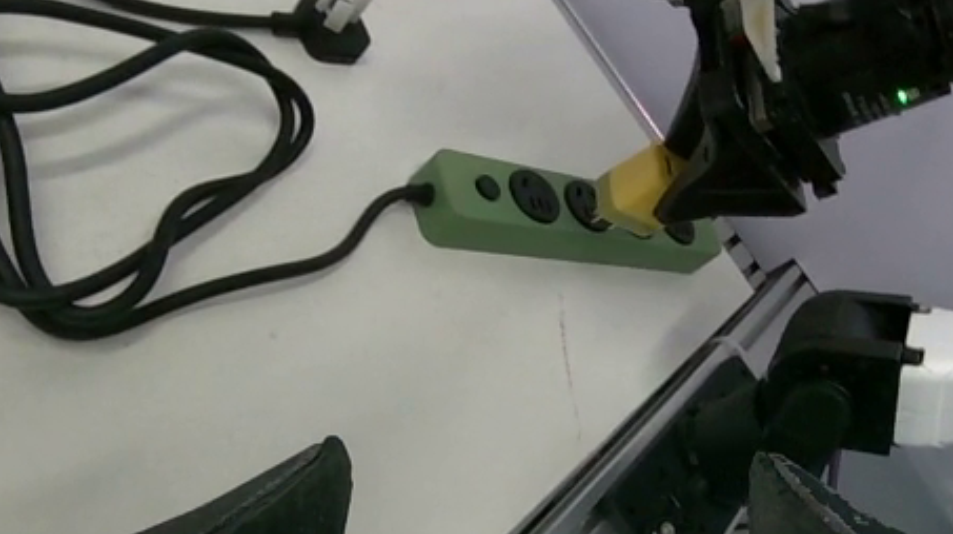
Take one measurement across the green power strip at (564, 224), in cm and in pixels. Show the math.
True size ~ 5.2 cm
Opposite edges: (558, 259), (574, 176)
Size in the image = sqrt((574 - 558)**2 + (259 - 176)**2) = 85 px
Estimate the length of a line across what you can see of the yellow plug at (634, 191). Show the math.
True size ~ 4.5 cm
Opposite edges: (623, 225), (652, 144)
Size in the image = sqrt((652 - 623)**2 + (225 - 144)**2) = 86 px
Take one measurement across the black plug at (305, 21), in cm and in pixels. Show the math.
True size ~ 4.9 cm
Opposite edges: (272, 20), (362, 24)
Size in the image = sqrt((362 - 272)**2 + (24 - 20)**2) = 90 px
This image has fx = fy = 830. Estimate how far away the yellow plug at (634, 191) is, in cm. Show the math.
Distance = focal length * true size / size in the image = 830 * 4.5 / 86 = 43.4 cm
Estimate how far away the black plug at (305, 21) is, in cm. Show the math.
Distance = focal length * true size / size in the image = 830 * 4.9 / 90 = 45.2 cm
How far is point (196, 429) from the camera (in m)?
0.320
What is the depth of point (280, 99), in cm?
39.4
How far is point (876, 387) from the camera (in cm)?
40.4
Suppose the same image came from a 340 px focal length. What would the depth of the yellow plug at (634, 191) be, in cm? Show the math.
Distance = focal length * true size / size in the image = 340 * 4.5 / 86 = 17.8 cm
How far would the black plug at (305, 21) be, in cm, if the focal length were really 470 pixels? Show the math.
Distance = focal length * true size / size in the image = 470 * 4.9 / 90 = 25.6 cm
